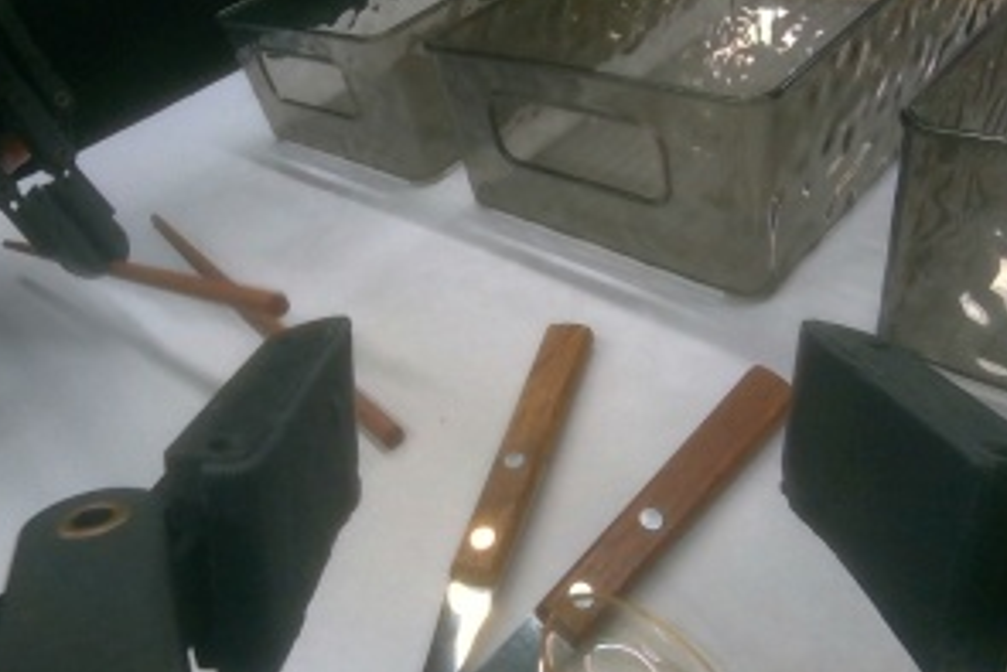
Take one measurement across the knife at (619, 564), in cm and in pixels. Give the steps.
True span ≈ 1.3 cm
Endpoints: (594, 542), (635, 579)
Span in the image = √((635 - 594)² + (579 - 542)²) = 55 px
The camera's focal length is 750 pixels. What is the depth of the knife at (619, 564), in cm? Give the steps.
Distance from the camera = focal length × true span / span in the image = 750 × 1.3 / 55 = 17.7 cm
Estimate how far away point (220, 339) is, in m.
0.311
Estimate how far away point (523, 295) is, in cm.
28.8
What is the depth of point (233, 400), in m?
0.076
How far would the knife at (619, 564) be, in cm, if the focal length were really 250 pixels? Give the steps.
Distance from the camera = focal length × true span / span in the image = 250 × 1.3 / 55 = 5.9 cm
